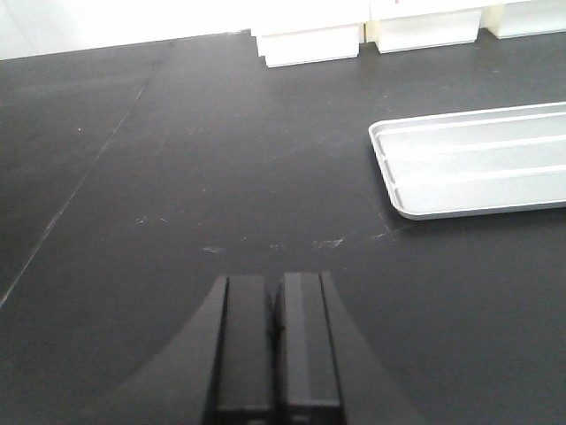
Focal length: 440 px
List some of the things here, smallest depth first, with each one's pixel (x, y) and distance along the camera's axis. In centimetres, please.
- silver metal tray: [506, 159], 36.9 cm
- white plastic bin: [512, 18], 56.5 cm
- white plastic bin: [406, 25], 58.2 cm
- white plastic bin: [288, 32], 58.7 cm

